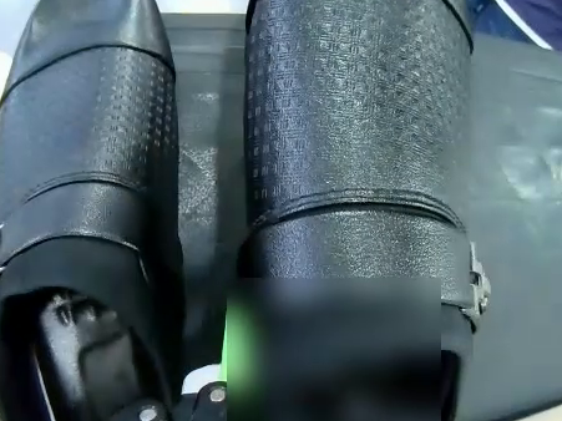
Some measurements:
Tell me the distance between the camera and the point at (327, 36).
roughly 12.0 centimeters

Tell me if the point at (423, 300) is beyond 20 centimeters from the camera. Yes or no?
no

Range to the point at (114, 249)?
roughly 12.9 centimeters

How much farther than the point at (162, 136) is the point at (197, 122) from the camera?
roughly 4.9 centimeters

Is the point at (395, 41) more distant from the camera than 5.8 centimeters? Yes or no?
yes

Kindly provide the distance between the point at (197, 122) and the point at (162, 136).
roughly 5.1 centimeters

